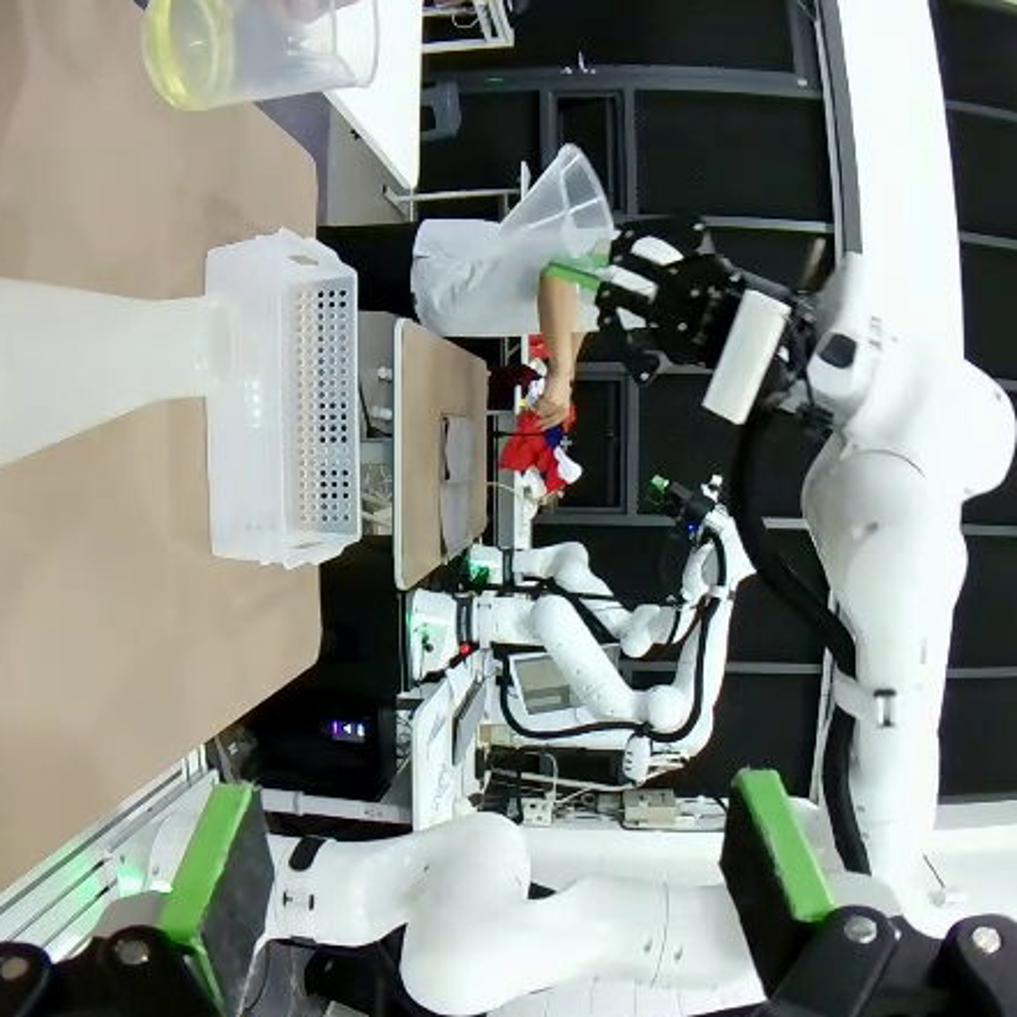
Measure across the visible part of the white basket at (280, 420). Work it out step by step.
Physical size ≈ 28.1 cm
Edges: (279, 231), (286, 566)
Size in pixels = √((286 − 279)² + (566 − 231)²) = 335 px
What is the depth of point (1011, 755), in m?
4.50
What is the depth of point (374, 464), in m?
1.93
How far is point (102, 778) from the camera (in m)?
0.52
